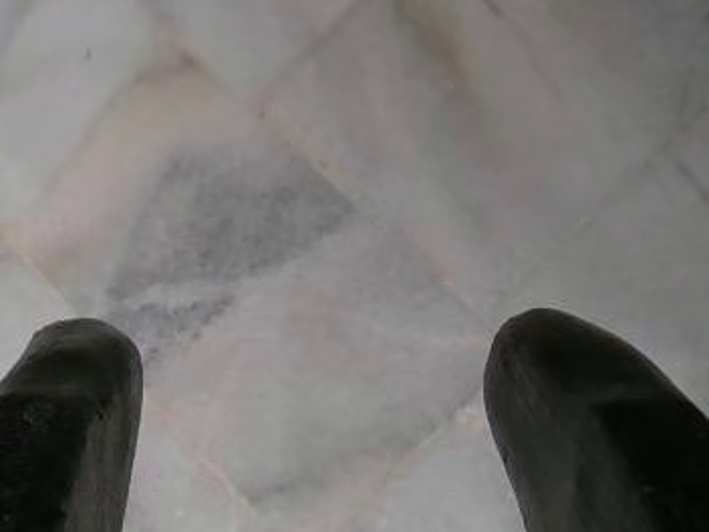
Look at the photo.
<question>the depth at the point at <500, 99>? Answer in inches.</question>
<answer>27.9 in</answer>
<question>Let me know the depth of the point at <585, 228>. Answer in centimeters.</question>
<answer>67.7 cm</answer>
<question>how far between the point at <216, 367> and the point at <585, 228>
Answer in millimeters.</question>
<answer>324 mm</answer>
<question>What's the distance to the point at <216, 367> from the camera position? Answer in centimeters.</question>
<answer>70.5 cm</answer>
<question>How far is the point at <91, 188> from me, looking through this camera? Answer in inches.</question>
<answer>30.0 in</answer>
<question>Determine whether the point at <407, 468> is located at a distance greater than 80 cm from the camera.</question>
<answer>no</answer>
